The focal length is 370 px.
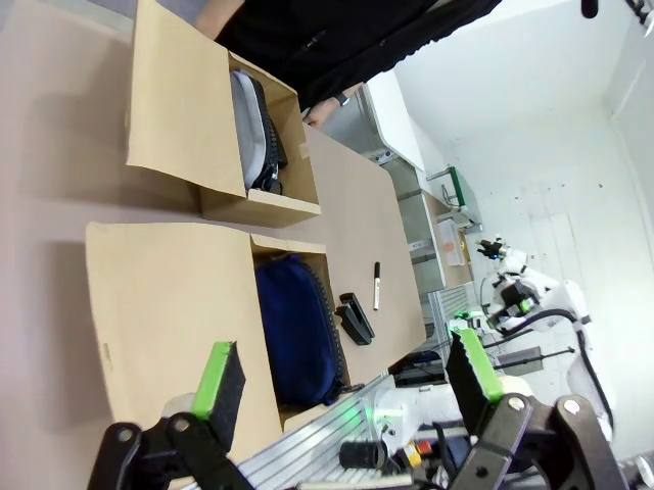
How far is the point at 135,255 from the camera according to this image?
30.1 centimetres

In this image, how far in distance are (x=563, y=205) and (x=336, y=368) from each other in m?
3.31

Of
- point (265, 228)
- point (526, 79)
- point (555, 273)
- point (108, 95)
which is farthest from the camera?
point (555, 273)

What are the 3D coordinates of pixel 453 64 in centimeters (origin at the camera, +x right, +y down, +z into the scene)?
(94.7, -139.3, 242.9)

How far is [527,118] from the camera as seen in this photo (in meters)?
3.08

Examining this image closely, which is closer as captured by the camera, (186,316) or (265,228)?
(186,316)

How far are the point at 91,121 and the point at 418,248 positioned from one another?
7.242 ft

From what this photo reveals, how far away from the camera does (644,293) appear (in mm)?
2378

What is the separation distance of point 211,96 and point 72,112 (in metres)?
0.18

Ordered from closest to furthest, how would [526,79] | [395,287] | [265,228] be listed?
[265,228] < [395,287] < [526,79]

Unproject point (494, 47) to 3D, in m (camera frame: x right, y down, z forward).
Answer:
(1.212, -1.473, 2.215)

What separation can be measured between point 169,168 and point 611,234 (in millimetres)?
3537

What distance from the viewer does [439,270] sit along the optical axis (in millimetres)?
2094

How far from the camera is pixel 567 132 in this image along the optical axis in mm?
2919

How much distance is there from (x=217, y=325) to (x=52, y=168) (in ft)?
0.81

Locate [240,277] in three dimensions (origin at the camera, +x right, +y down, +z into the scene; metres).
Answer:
(-0.096, 0.030, 0.405)

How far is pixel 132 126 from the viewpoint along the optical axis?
11.47 inches

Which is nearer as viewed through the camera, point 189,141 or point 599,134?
point 189,141

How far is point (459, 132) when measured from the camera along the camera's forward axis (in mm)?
3334

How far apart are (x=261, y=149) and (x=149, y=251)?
228mm

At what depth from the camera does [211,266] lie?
37.2 cm

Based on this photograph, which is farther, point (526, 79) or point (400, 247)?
point (526, 79)

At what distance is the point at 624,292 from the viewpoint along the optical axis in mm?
2491
